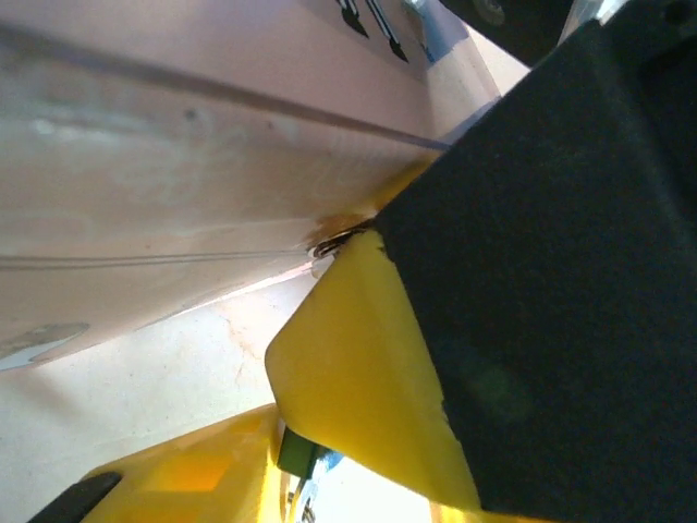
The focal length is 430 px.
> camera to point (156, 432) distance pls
~9.9 cm.
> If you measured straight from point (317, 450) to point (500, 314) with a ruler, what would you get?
~4.7 cm.
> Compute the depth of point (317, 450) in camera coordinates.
~7.6 cm.
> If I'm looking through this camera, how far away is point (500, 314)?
~4.5 cm.
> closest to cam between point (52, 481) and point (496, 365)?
Point (496, 365).
